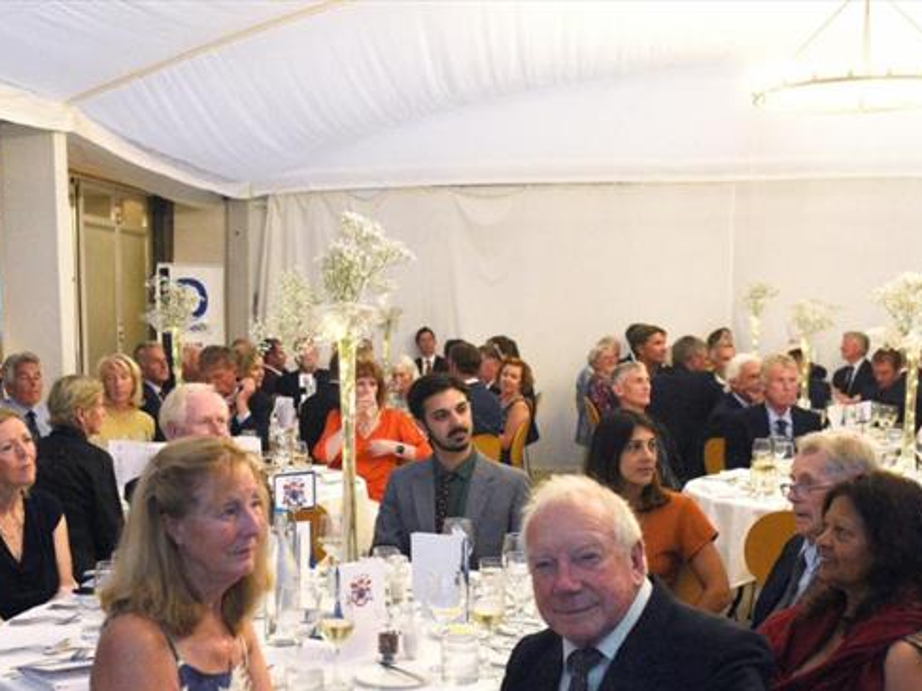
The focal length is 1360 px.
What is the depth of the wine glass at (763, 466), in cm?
691.4
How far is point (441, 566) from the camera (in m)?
3.66
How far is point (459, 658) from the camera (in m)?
3.32
